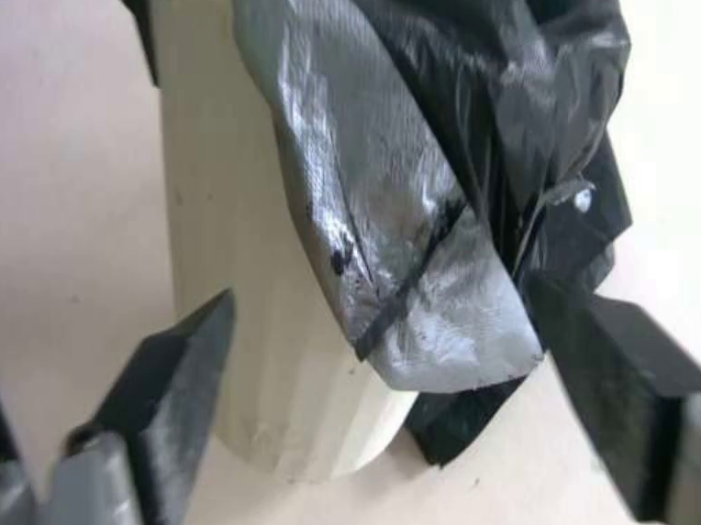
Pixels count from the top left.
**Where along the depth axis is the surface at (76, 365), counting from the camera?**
555 mm.

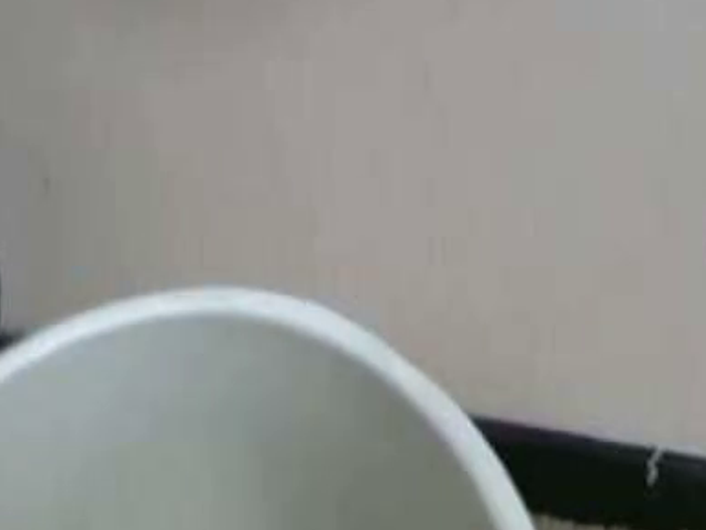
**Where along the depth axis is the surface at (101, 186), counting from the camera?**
635 mm.

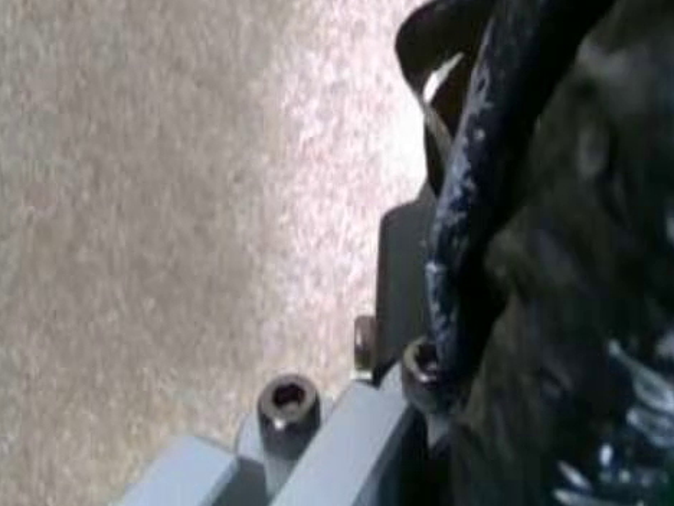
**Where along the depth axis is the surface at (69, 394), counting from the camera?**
378 mm.

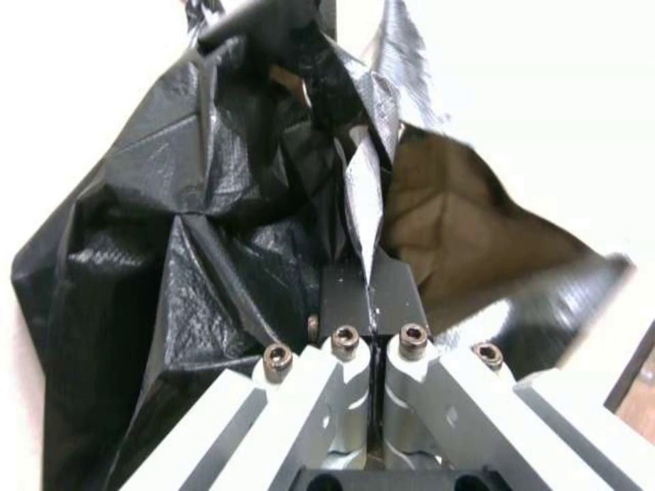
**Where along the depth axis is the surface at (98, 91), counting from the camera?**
208 mm.

